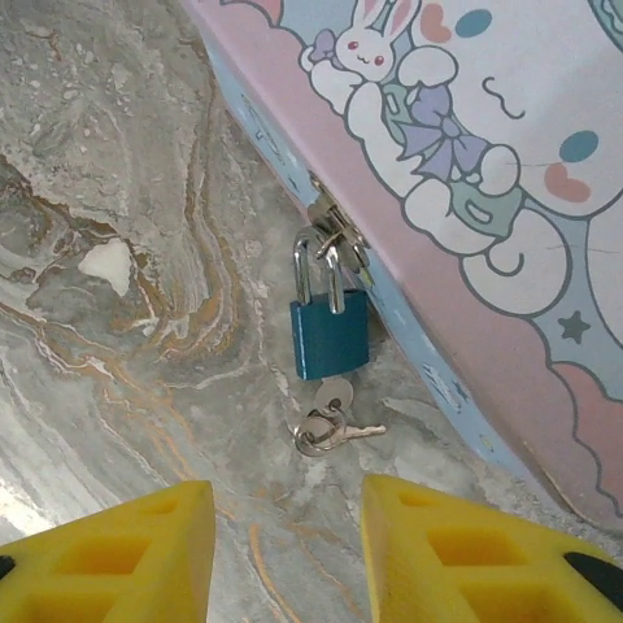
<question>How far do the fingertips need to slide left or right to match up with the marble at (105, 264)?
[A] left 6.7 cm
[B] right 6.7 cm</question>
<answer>[A]</answer>
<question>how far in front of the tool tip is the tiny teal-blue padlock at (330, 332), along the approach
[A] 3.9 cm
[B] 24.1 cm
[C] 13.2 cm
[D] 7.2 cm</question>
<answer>[D]</answer>
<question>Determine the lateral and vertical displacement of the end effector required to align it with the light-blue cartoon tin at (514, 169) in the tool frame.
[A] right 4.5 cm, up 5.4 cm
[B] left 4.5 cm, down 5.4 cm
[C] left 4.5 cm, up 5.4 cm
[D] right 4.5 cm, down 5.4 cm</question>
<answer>[A]</answer>
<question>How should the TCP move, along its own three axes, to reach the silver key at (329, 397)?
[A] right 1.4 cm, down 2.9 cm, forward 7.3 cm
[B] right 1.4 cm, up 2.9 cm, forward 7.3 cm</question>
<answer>[A]</answer>
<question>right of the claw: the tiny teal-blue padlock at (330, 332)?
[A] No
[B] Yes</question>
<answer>[B]</answer>
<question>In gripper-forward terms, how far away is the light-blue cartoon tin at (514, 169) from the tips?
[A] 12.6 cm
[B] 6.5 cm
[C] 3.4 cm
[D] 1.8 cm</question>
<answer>[C]</answer>
